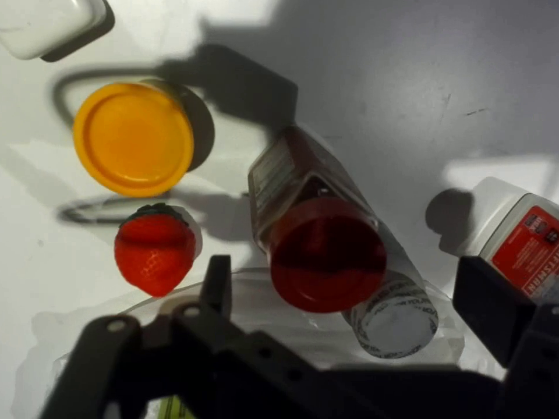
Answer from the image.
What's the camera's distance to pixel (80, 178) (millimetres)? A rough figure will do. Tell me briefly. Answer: Roughly 244 millimetres.
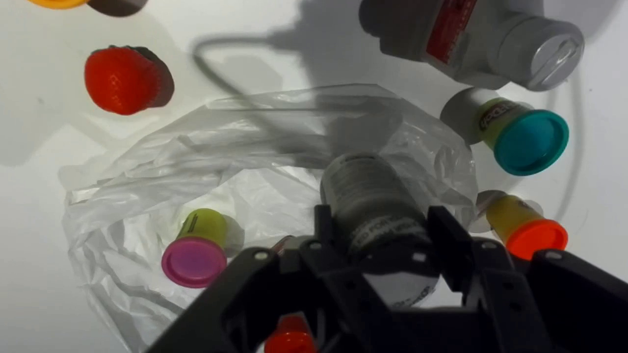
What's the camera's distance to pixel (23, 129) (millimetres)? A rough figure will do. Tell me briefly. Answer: Roughly 280 millimetres.
